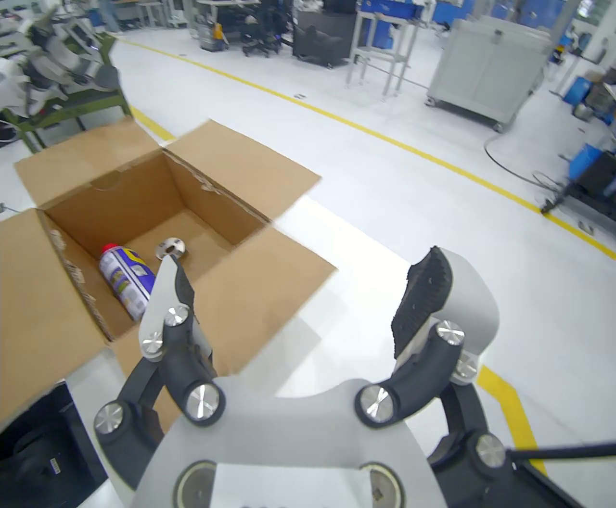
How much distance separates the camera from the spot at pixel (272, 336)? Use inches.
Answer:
9.0in.
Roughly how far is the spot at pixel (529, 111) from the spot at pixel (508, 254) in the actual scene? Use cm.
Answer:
324.4cm.
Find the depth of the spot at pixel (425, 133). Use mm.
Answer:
2231mm.
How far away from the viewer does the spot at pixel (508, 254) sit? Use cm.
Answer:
133.0cm.
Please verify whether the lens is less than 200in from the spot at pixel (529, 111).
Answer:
Yes.
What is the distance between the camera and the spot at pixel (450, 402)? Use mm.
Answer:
71mm.
